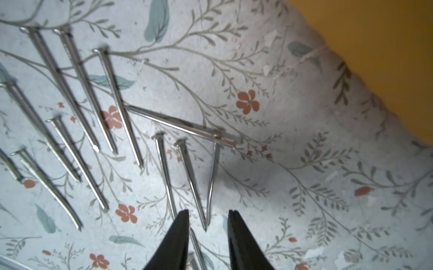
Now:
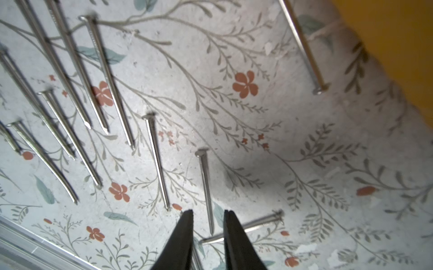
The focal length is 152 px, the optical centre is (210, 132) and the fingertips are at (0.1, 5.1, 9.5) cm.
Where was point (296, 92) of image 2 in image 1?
[293, 106]
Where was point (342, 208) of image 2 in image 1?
[343, 210]
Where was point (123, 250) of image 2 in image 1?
out of view
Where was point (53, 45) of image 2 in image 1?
[63, 75]
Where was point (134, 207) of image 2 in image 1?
[142, 228]
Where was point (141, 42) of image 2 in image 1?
[150, 68]
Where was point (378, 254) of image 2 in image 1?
[380, 251]
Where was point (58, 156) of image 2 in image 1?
[63, 181]
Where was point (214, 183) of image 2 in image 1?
[222, 195]
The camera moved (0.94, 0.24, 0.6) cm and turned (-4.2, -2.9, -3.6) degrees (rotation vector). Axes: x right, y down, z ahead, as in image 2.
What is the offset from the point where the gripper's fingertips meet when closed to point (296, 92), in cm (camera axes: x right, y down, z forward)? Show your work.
Match in image 1: (293, 106)
Lens distortion: small
With the camera's turn undone = (293, 106) rotated by (4.2, 2.9, 3.6) degrees = (306, 99)
Parallax in x = 306 - 296 = 10 px
Pixels from centre = 306 - 210 = 96 px
Depth = (focal length * move right - pixels from centre * move ahead) / parallax = (152 * 0.94 - 96 * 0.6) / 10 = (142.88 - 57.6) / 10 = 85.28 / 10 = 8.5 cm
Right of the camera: about 4.9 cm
Down from the camera: about -2.1 cm
Offset = (right, down, depth) - fingertips = (4.9, -2.1, 8.5) - (0.1, 5.1, 9.5) = (4.8, -7.2, -1.0) cm
Is that point where the fingertips would close? no
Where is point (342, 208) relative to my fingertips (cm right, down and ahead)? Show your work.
Match in image 1: (343, 210)
Lens distortion: small
With the camera's turn undone = (343, 210) rotated by (4.2, 2.9, 3.6) degrees = (347, 208)
Parallax in x = 347 - 342 = 5 px, too small to triangulate
Estimated depth: about 10.6 cm
Right of the camera: about 9.3 cm
Down from the camera: about 5.0 cm
Offset = (right, down, depth) - fingertips = (9.3, 5.0, 10.6) - (0.1, 5.1, 9.5) = (9.2, -0.1, 1.1) cm
Is that point where the fingertips would close? no
